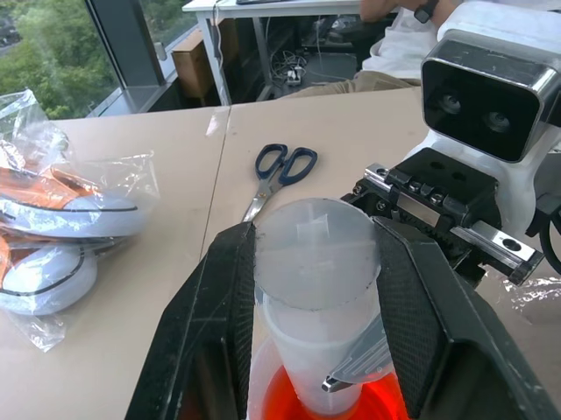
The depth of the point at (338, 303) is 3.8 inches.
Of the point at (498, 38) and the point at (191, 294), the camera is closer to the point at (191, 294).
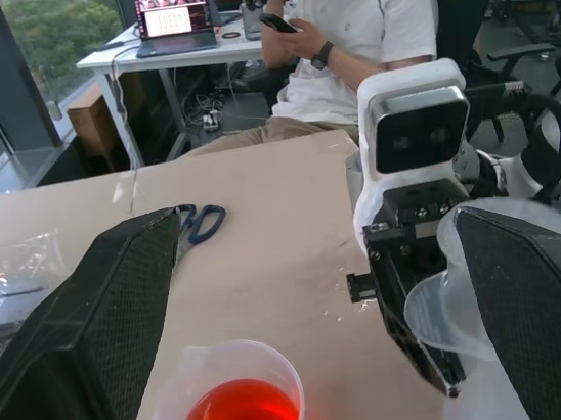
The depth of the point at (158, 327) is 3.3 inches.
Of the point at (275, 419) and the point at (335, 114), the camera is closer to the point at (275, 419).
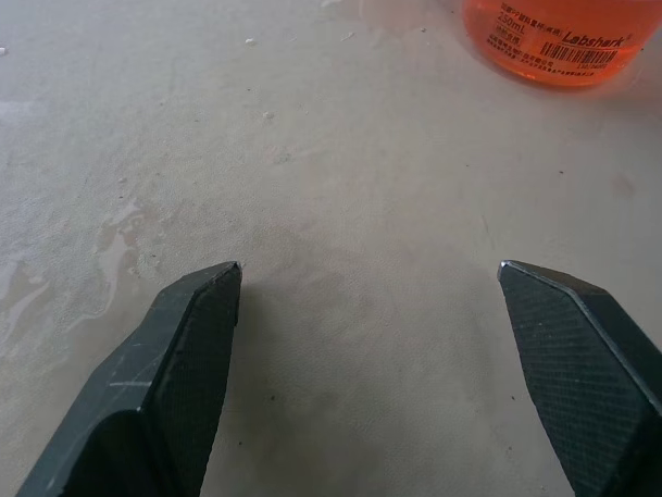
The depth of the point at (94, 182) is 4.7 inches.
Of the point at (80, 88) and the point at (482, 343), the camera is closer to the point at (482, 343).
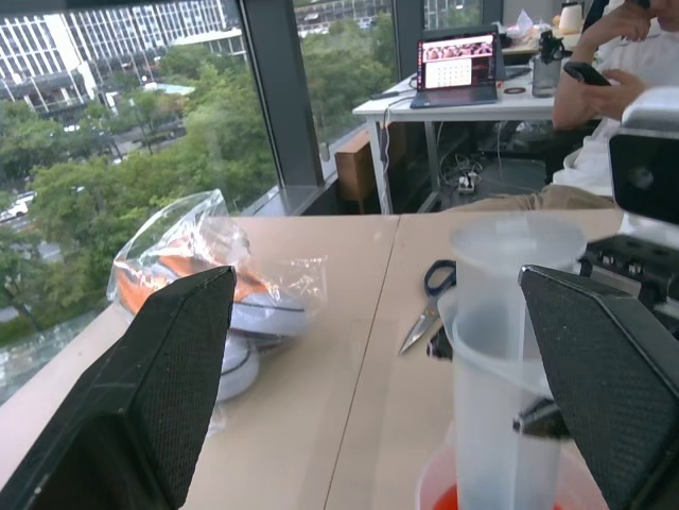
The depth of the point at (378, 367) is 16.4 inches.
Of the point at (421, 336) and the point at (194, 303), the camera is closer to the point at (194, 303).
